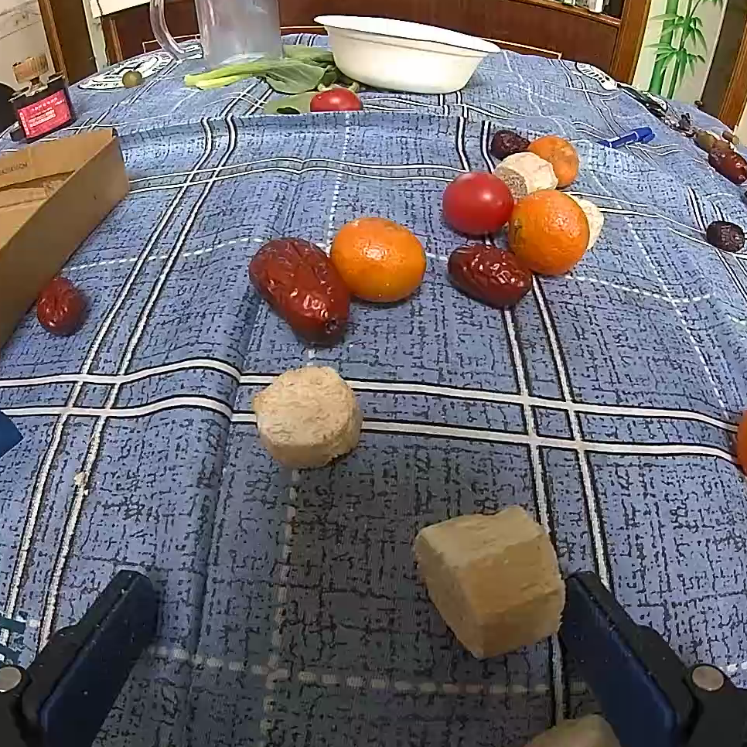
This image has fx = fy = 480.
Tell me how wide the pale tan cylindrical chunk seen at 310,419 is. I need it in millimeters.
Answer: 27 millimeters.
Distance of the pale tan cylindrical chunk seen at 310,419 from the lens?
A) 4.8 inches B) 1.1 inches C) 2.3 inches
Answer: A)
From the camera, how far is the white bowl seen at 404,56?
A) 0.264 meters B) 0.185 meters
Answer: A)
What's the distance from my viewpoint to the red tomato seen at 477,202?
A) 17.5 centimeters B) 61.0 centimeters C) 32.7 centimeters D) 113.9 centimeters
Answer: A)
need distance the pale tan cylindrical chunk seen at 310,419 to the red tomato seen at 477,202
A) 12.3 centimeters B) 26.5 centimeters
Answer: A)
